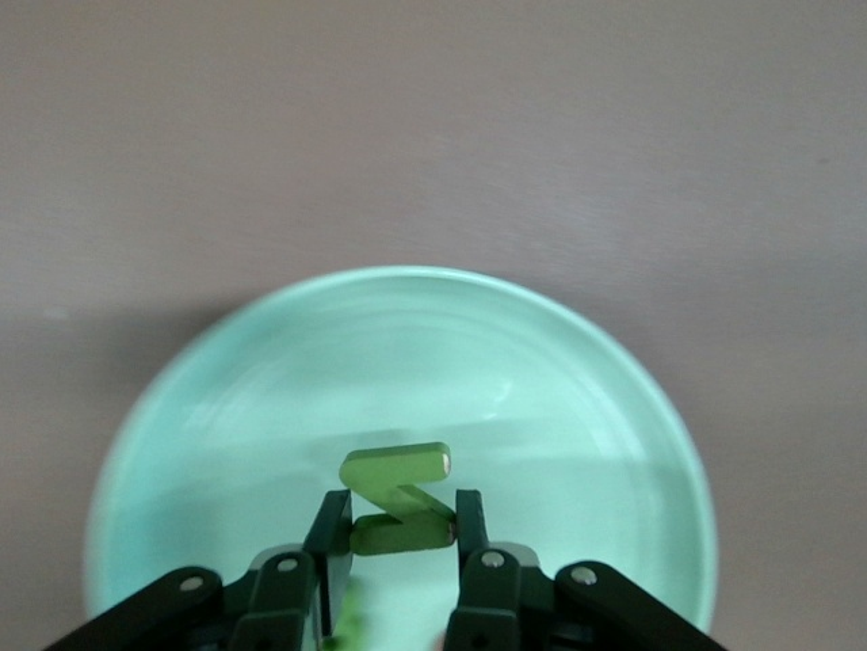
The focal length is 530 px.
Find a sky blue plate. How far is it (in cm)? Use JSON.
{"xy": [344, 362], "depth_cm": 17.7}
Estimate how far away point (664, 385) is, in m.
0.19
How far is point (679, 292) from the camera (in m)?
0.18
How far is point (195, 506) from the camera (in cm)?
17.8
